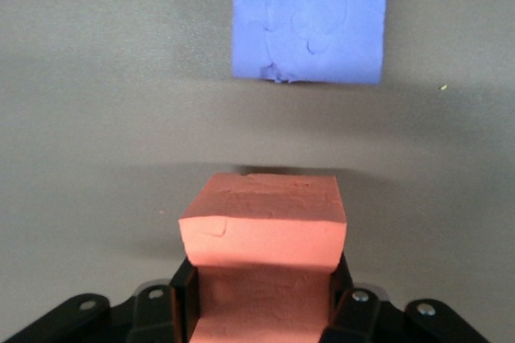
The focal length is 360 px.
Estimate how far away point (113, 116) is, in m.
0.209
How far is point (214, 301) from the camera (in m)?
0.138
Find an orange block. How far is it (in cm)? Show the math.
Pixel: (263, 234)
Edge pixels: (193, 264), (334, 268)
Size in the image = √((334 - 193)² + (268 - 264)²) = 141 px
True size ≈ 5.4 cm
Depth = focal length · true size / size in the image = 360 · 5.4 / 141 = 13.8 cm
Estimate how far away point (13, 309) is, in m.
0.235
